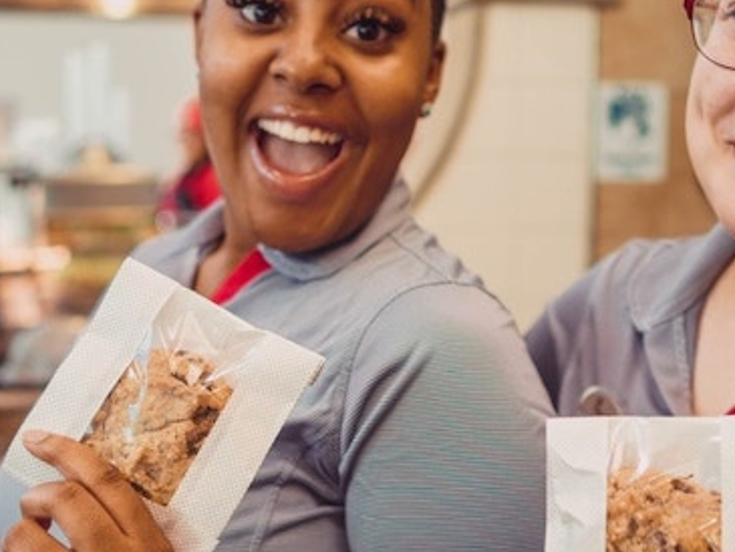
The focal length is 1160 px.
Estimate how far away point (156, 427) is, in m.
0.783
